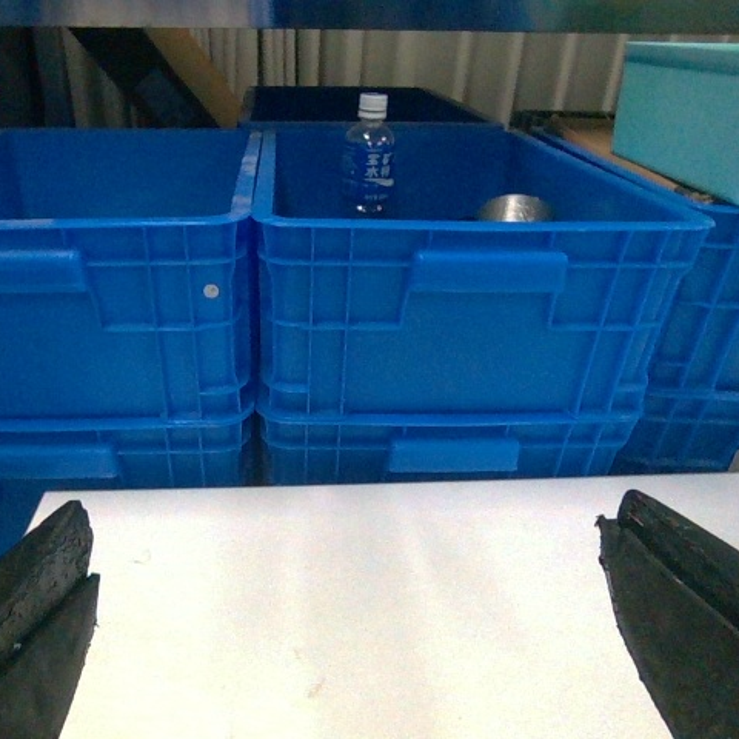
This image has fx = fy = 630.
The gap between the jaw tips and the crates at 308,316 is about 0.346 meters.
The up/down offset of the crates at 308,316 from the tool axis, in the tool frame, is 0.112 meters down.
